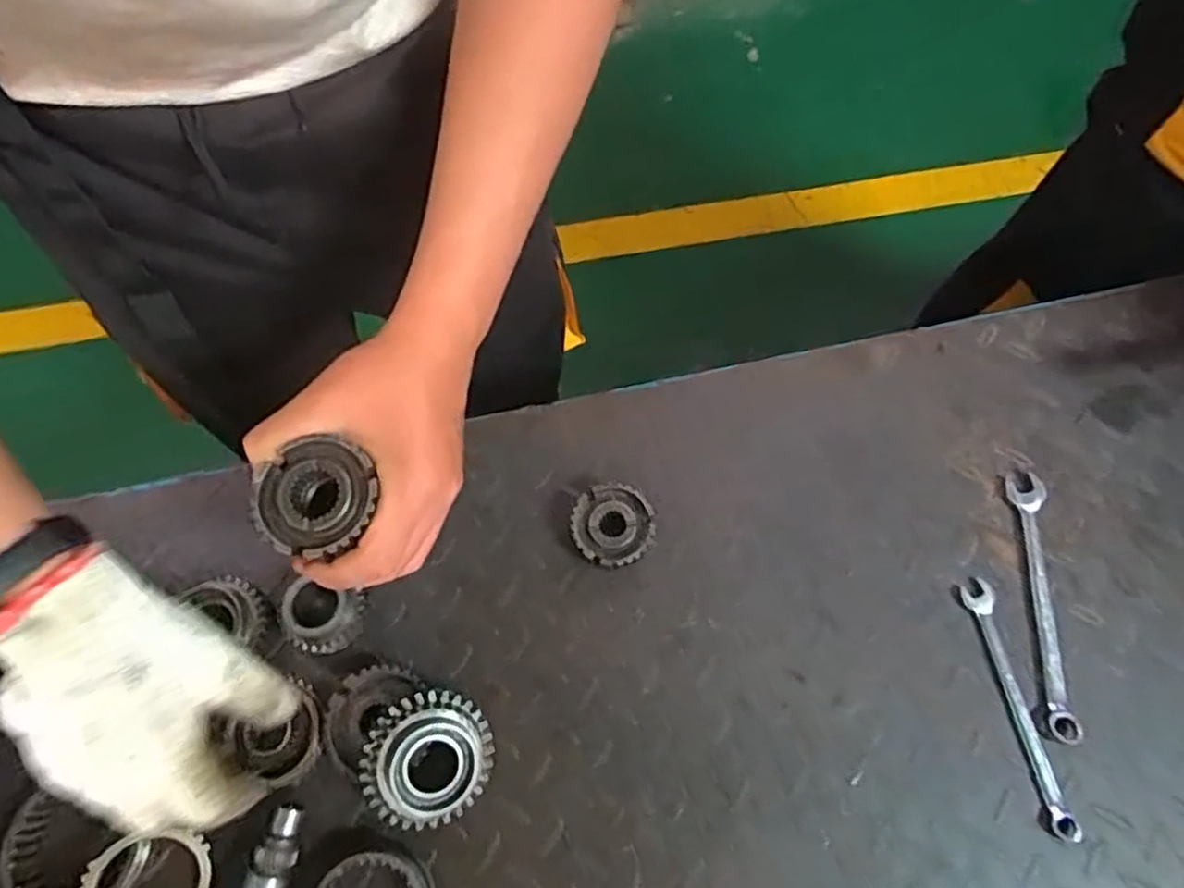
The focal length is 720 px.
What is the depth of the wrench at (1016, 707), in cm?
46.8
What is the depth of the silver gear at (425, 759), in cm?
43.8
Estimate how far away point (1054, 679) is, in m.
0.482
